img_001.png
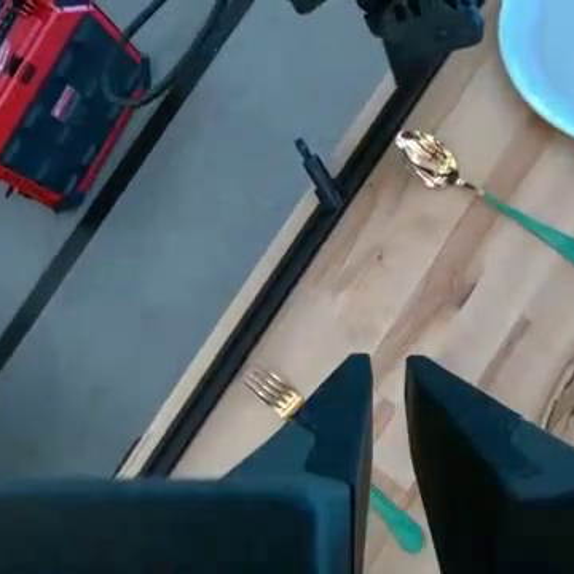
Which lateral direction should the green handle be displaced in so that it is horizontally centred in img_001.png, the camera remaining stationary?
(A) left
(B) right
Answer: A
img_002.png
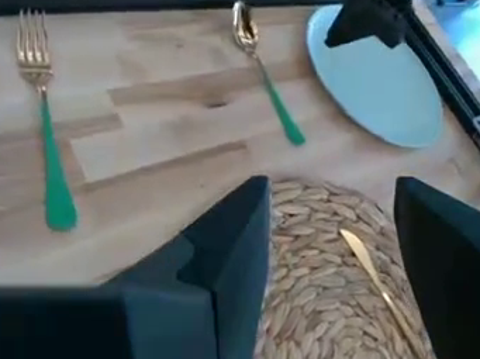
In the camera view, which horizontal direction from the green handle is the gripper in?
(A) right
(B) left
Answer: A
